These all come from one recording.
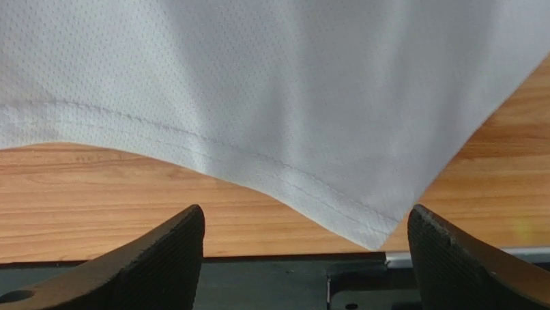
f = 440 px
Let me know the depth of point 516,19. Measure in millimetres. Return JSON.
{"answer_mm": 115}

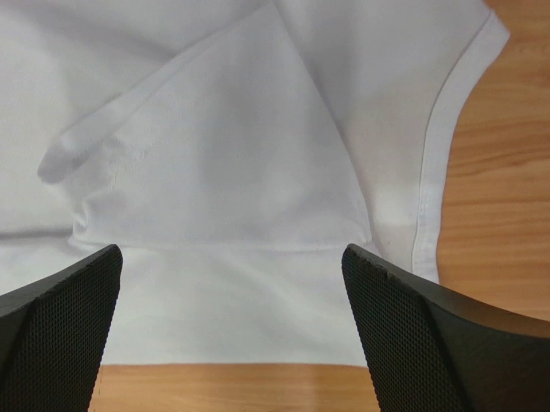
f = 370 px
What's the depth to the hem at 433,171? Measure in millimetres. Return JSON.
{"answer_mm": 214}

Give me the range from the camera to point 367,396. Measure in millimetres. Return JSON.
{"answer_mm": 283}

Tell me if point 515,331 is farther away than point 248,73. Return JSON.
{"answer": false}

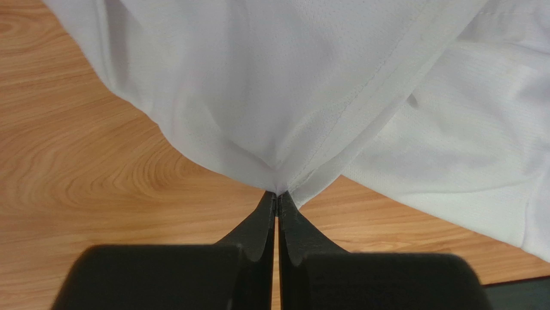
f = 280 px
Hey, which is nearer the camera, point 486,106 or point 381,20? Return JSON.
{"answer": "point 381,20"}

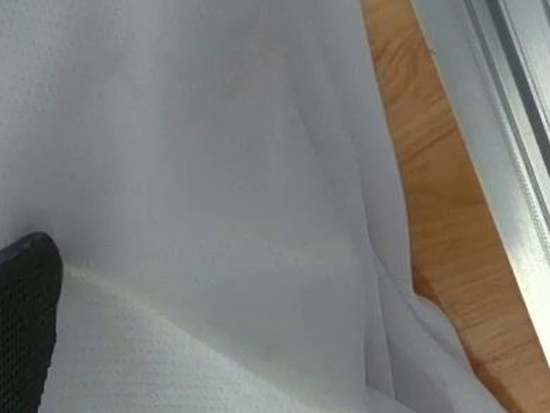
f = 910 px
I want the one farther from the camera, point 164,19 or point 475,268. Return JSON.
{"answer": "point 475,268"}

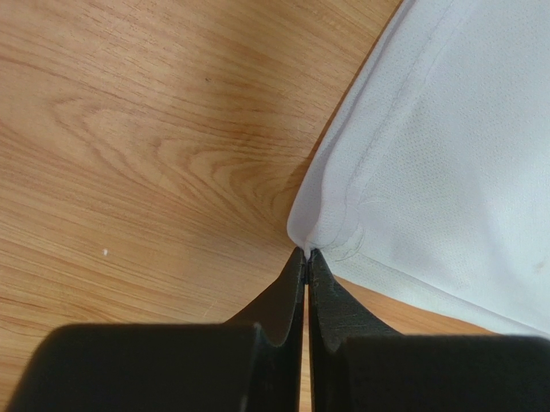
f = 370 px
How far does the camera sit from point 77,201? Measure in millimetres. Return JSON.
{"answer_mm": 135}

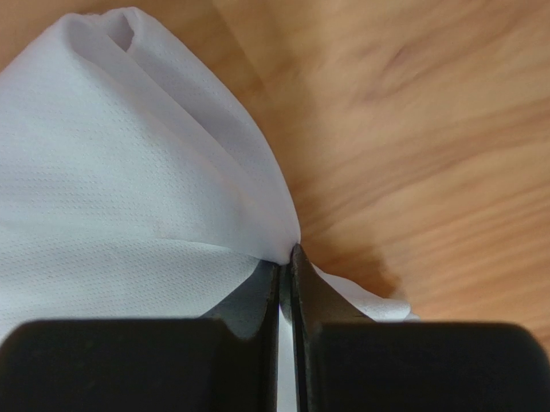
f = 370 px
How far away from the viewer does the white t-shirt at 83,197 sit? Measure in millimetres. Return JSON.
{"answer_mm": 130}

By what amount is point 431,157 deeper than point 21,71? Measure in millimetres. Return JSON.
{"answer_mm": 24}

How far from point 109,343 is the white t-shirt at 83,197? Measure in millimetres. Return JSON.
{"answer_mm": 111}

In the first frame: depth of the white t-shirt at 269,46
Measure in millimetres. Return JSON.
{"answer_mm": 124}

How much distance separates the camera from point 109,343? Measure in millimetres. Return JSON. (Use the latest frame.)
{"answer_mm": 33}

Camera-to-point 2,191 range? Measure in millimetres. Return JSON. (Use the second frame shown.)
{"answer_mm": 215}

